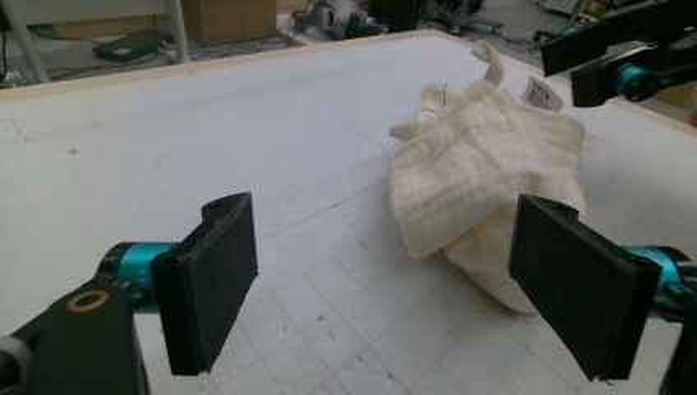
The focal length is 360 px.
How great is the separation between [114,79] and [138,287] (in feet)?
1.075

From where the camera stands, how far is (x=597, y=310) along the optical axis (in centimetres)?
6.7

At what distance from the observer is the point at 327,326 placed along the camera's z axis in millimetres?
164

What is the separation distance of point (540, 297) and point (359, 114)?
0.264 meters

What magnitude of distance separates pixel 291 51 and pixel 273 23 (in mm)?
2185

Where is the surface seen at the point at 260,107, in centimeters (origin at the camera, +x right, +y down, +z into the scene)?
(-7.8, -7.9, 31.4)

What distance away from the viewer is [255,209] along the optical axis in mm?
217

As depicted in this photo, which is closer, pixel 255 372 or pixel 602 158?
pixel 255 372

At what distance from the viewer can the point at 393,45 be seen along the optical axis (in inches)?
19.79

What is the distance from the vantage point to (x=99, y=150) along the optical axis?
0.792 feet

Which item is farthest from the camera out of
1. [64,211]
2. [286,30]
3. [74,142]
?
[286,30]

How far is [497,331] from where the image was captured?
173 mm

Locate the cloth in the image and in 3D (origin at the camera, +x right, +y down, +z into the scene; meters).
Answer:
(484, 165), at (0.064, -0.015, 0.168)

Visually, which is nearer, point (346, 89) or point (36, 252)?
point (36, 252)

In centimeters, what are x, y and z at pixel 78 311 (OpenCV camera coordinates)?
(-4.5, 1.9, 5.8)

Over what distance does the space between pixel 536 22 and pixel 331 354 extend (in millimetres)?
4432

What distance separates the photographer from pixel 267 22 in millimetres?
2309

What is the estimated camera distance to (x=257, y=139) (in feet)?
0.903
